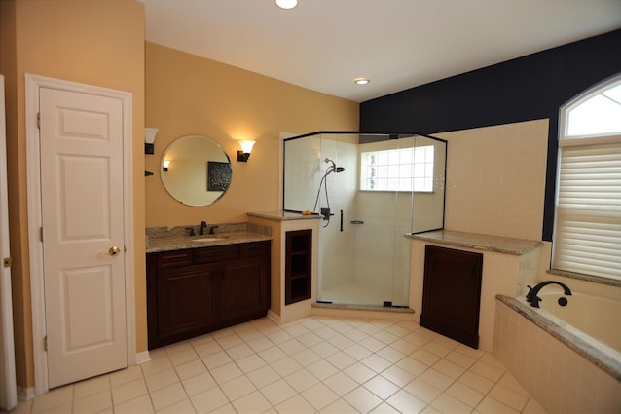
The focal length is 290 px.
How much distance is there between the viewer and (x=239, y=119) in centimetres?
346

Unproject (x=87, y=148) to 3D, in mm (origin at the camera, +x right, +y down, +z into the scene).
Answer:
(-1605, -420, 2054)

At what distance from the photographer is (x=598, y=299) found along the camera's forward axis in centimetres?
251

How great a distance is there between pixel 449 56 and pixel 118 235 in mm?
3550

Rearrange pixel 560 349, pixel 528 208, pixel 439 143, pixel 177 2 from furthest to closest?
pixel 439 143 > pixel 528 208 > pixel 177 2 > pixel 560 349

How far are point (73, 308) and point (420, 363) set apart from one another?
2736 mm

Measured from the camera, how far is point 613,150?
2495 millimetres

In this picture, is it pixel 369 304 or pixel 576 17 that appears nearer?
pixel 576 17

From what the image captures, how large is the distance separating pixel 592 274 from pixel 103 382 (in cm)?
421

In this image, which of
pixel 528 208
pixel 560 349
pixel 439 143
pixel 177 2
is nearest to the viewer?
pixel 560 349

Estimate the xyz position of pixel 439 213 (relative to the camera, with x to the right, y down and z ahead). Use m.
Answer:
(1.64, 0.09, 3.64)

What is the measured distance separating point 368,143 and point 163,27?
7.98ft

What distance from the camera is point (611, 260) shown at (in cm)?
255

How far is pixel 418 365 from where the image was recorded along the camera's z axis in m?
2.38

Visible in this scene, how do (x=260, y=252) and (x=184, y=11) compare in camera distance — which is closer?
(x=184, y=11)

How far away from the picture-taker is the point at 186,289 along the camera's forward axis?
265cm

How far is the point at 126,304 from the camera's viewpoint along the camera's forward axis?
2.26 m

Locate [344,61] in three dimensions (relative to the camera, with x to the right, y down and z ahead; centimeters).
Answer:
(37, -161, 317)

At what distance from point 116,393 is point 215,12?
296 centimetres

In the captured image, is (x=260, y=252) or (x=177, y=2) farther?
(x=260, y=252)

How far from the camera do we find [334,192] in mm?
3646

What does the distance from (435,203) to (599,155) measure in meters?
1.52

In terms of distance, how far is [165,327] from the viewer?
8.41ft
